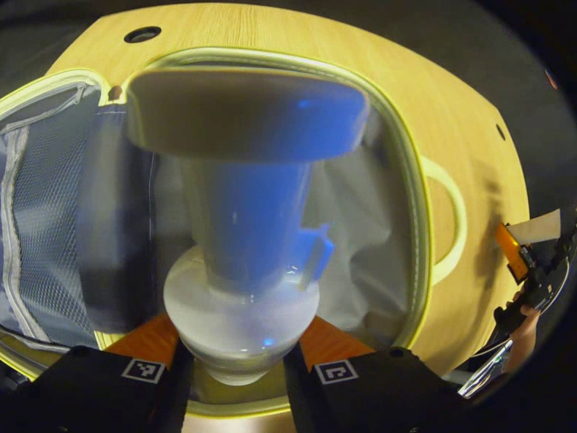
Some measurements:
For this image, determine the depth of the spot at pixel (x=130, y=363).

5.5cm.

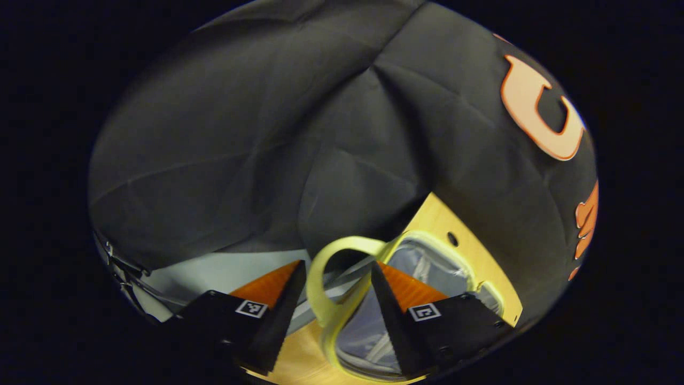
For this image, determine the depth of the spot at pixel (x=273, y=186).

57.5cm.

